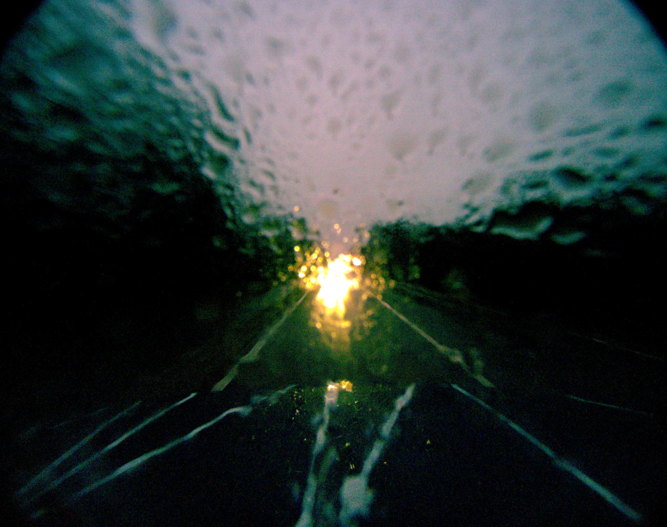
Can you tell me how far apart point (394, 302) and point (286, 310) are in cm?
455

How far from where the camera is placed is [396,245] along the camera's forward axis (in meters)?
65.2

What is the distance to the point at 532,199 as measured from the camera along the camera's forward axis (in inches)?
1676

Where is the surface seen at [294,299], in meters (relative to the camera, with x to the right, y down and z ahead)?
(-1.99, 1.65, 11.63)

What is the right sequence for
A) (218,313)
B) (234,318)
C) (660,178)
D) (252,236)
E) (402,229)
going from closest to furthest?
(234,318), (218,313), (660,178), (252,236), (402,229)

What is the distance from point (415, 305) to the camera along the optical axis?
30.7 feet

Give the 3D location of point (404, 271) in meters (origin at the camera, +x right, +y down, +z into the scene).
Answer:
(9.39, 0.69, 31.77)

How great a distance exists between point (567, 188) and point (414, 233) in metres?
29.7

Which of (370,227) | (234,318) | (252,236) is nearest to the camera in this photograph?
(234,318)

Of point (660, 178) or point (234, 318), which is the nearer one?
point (234, 318)

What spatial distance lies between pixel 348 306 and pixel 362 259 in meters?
51.9

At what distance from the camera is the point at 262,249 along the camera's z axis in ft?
93.6

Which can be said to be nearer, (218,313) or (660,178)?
(218,313)

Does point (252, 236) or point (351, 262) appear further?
point (351, 262)

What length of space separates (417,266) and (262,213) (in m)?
19.6

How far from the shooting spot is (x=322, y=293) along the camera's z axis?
1317cm

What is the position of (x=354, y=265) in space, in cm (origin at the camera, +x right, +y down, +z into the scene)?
(508, -13, 6079)

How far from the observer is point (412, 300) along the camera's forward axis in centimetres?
1048

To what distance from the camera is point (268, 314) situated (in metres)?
8.84

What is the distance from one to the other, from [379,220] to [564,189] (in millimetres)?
41123

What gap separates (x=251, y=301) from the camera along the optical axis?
40.9 ft

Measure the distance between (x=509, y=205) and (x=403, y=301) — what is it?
56.2 metres

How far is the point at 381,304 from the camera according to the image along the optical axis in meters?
9.50
